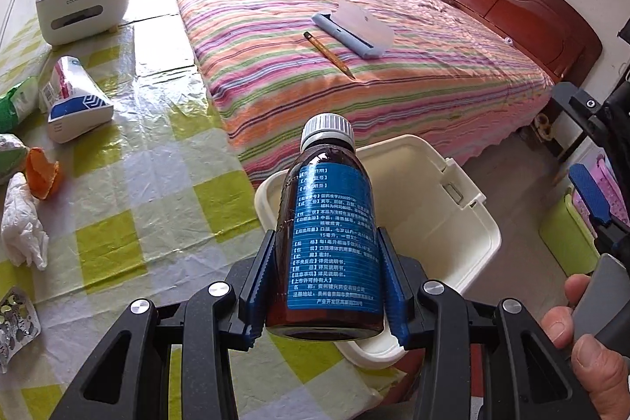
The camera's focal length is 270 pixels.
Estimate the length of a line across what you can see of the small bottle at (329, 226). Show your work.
True size ≈ 3.7 cm
Edges: (277, 226), (375, 226)
Size in pixels = 375 - 277 = 98 px
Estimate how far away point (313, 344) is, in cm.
14.9
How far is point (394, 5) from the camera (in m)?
0.859
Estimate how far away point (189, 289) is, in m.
0.151
